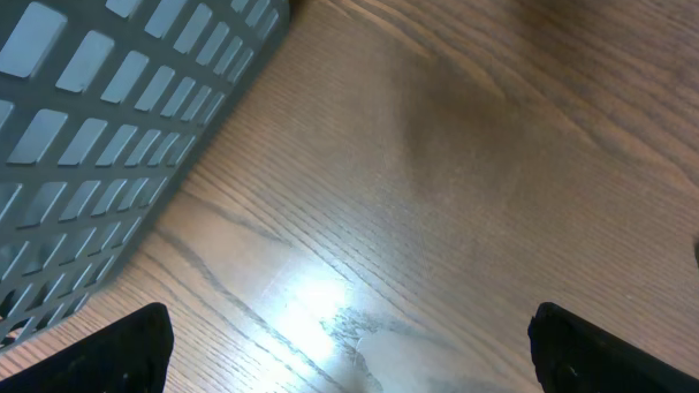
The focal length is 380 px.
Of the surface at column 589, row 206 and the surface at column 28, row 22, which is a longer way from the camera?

The surface at column 589, row 206, it's more distant.

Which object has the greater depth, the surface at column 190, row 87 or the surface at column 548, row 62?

That's the surface at column 548, row 62.

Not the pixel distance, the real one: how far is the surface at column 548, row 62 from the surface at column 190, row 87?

It's about 0.250 m.

